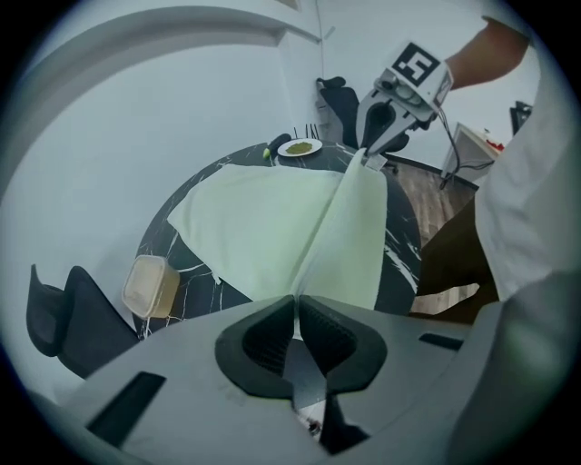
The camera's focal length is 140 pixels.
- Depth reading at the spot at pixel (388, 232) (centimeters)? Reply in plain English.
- From the lens, the spot at pixel (388, 232) is about 19.9 cm away.
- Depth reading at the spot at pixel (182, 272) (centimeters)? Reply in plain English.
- From the lens, the spot at pixel (182, 272) is about 22.7 cm away.
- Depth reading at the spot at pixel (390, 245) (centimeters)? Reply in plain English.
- From the lens, the spot at pixel (390, 245) is about 18.6 cm away.
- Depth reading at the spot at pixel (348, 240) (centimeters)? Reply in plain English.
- From the lens, the spot at pixel (348, 240) is about 19.4 cm away.
